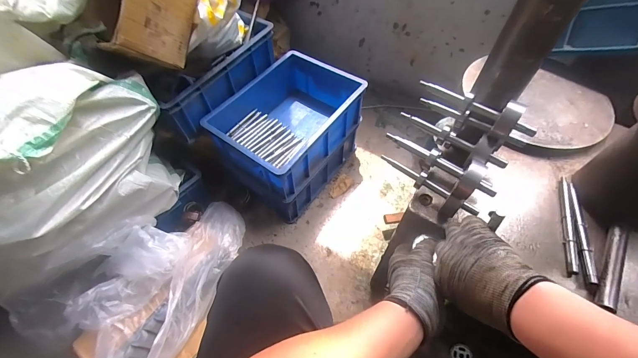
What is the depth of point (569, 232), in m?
0.45
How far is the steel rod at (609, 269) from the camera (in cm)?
40.6
